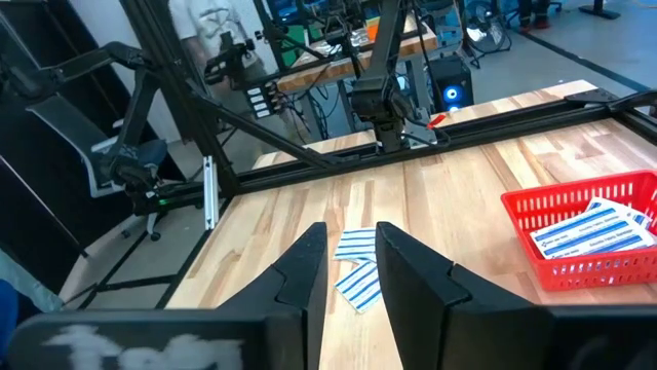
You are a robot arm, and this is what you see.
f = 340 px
From the tips of the fingers, how far forward along the approach axis is the striped packet at (x=359, y=288)? Report lengths in meters. Roughly is fine. Leave out the unit. Answer: 0.25
Horizontal and vertical move so the jaws point at the striped packet at (x=359, y=288)? Report lengths in meters. Roughly is fine. Answer: 0.03 right; 0.22 down
Tell me whether the jaws would still fall short of the blue-striped packet at (x=638, y=216) once pushed 0.1m along their axis. Answer: Yes.
Estimate how far the red basket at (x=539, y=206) sits to the left or right of the gripper tips. Report lengths in meters. Roughly is fine. Answer: 0.24 right
Tell me the sideways offset of the blue-striped packet at (x=638, y=216) relative to the end effector. Report lengths in meters. Roughly is fine. Answer: 0.31 right
How far away along the pointing direction is the red basket from the gripper fingertips? Report lengths in meters. Roughly is fine. Leave out the unit. Answer: 0.26
